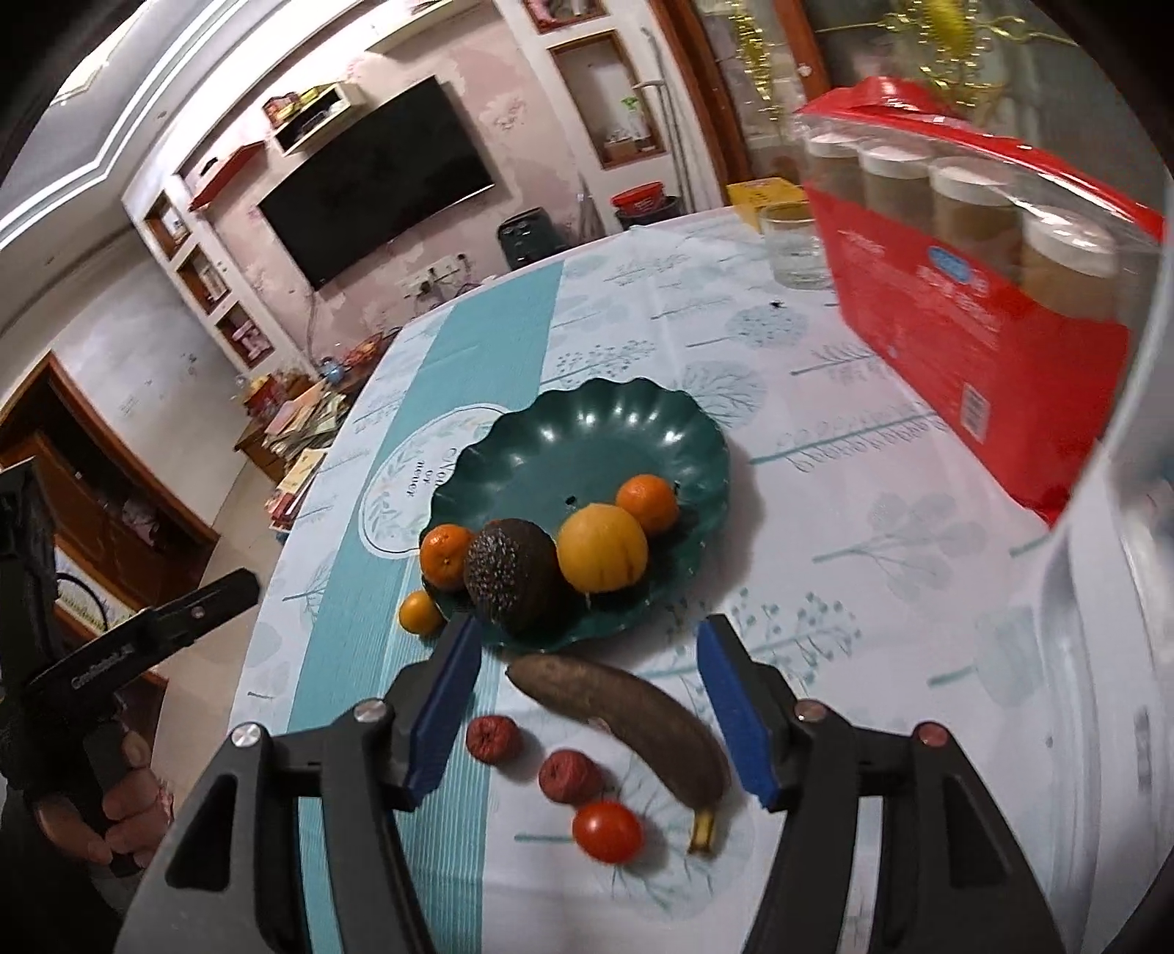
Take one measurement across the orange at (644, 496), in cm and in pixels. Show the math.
Actual size ≈ 3.9 cm
Edge pixels: (628, 480), (673, 524)
Apparent size = √((673 − 628)² + (524 − 480)²) = 63 px
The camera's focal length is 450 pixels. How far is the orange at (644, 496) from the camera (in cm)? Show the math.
Distance = focal length × actual size ÷ apparent size = 450 × 3.9 ÷ 63 = 27.9 cm
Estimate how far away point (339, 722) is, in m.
0.068
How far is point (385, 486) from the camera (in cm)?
46.8
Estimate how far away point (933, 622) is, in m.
0.189
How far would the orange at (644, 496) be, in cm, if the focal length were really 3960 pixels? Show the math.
Distance = focal length × actual size ÷ apparent size = 3960 × 3.9 ÷ 63 = 245.1 cm
